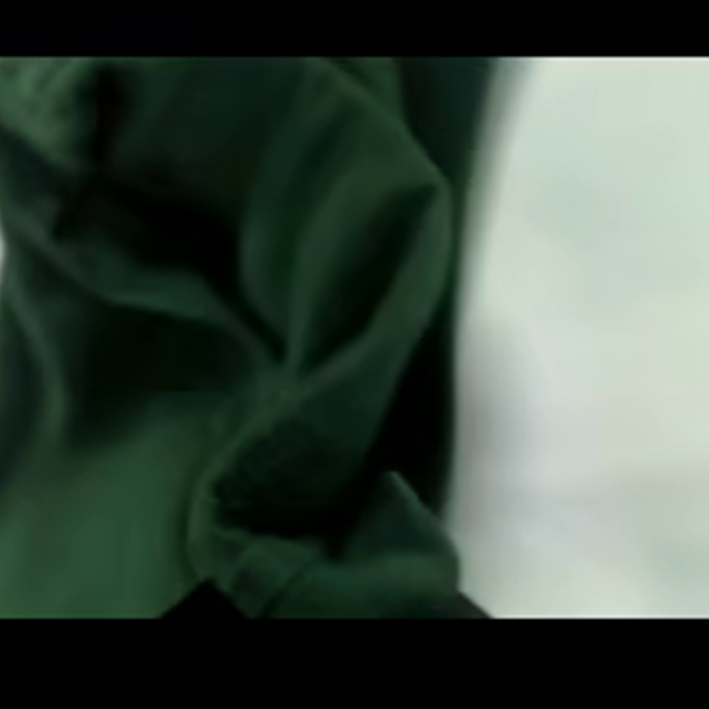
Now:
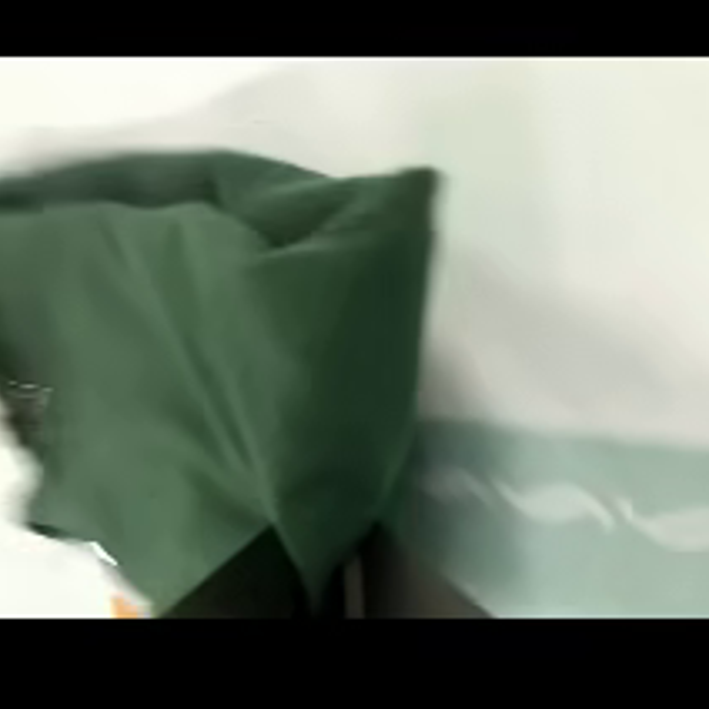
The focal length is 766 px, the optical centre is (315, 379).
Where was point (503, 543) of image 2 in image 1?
out of view
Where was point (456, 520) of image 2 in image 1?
out of view
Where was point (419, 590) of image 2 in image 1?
on the gripper
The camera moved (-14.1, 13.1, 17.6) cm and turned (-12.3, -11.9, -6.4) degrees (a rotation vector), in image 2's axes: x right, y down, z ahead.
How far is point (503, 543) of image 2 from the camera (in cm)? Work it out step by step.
In image 1: out of view, so can't triangulate
Estimated depth ≈ 23.5 cm
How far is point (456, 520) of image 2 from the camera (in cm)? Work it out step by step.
In image 1: out of view, so can't triangulate
Estimated depth ≈ 24.7 cm
